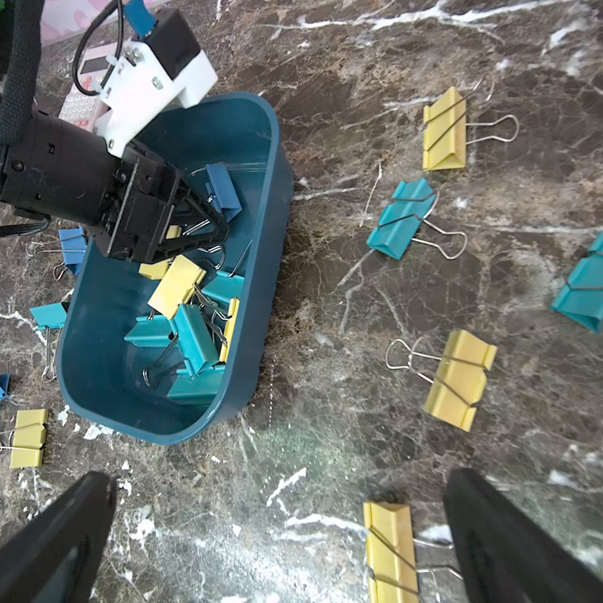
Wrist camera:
Input: Operator question: is the yellow clip located at (388, 551) on the right of the gripper? Yes or no?
Output: yes
Input: From the gripper's perspective, how far above or below its aim is the yellow clip located at (388, 551)? [inches]
Output: down by 4.9 inches
Input: How far are the gripper fingertips from the binder clips located at (190, 315)? [inches]
Output: around 7.9 inches
